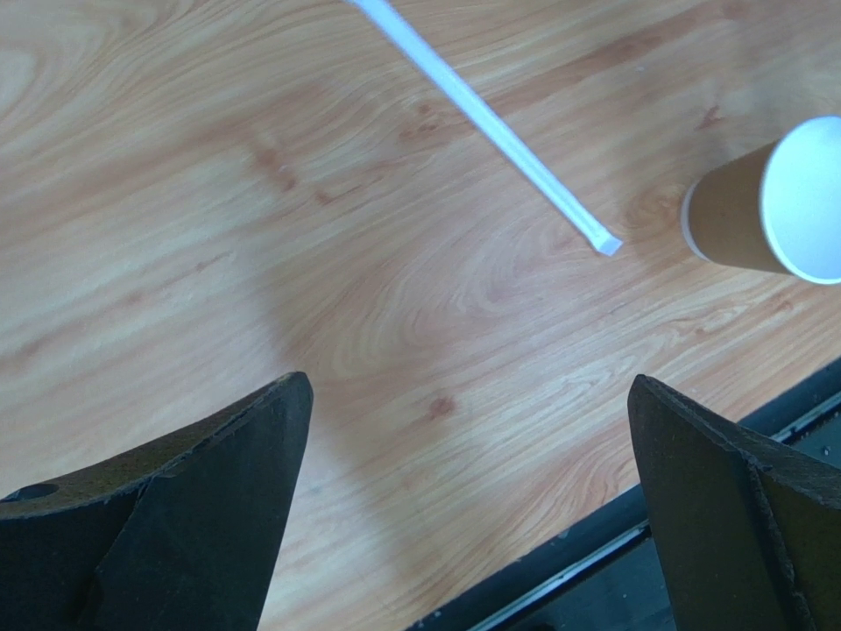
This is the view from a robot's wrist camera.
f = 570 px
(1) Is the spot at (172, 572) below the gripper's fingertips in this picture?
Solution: Yes.
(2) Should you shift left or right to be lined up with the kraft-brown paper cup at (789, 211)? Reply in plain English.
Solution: Aligning the TCP with the kraft-brown paper cup at (789, 211) requires a shift to the right.
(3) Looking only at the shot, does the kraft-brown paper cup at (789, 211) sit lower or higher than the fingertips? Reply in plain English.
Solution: In the shot, the kraft-brown paper cup at (789, 211) appears higher than the fingertips.
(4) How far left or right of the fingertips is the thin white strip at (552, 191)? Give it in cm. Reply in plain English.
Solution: The left-right offset of the thin white strip at (552, 191) with respect to the end effector is 4.9cm right.
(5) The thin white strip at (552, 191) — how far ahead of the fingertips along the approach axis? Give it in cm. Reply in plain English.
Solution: Counting only the direction the gripper points, the thin white strip at (552, 191) is ahead of the jaw tips by 20.9cm.
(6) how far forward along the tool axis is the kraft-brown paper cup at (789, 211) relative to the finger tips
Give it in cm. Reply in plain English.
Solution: Along where the gripper points, the separation between its tips and the kraft-brown paper cup at (789, 211) is 15.5cm.
